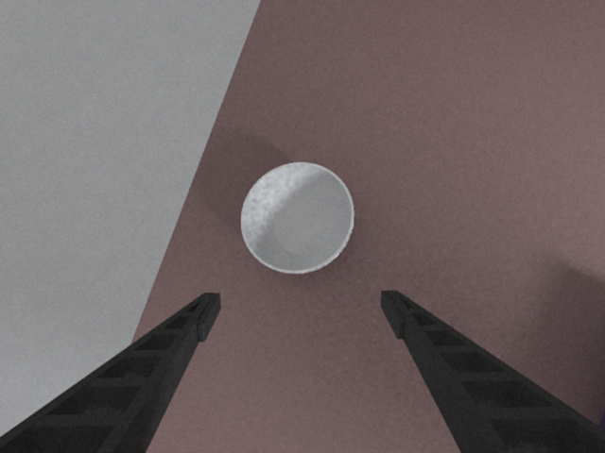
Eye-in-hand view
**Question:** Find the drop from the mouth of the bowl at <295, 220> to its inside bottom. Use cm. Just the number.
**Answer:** 2.6

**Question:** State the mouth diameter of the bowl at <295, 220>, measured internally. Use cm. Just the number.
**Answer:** 7.7

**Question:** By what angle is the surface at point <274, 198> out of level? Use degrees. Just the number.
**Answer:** 43

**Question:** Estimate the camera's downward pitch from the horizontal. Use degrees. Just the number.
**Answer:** 71

